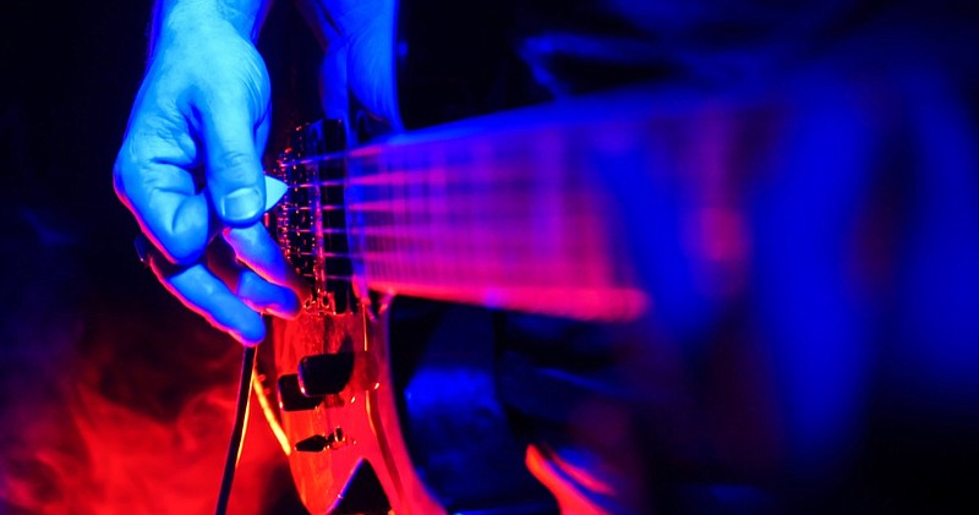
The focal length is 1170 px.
> Give me the depth of the spot at pixel <919, 357>.
10.5 inches
> the spot at pixel <770, 98> vs the spot at pixel <439, 314>, which is further away
the spot at pixel <439, 314>
> What's the distance to the guitar bridge from the camera position?
21.0 inches
> How far does the spot at pixel <974, 373> lie from the point of view of this shot?
10.3 inches
> How long would a straight line from the guitar bridge at <316, 213> to the spot at pixel <974, 373> be?
13.2 inches
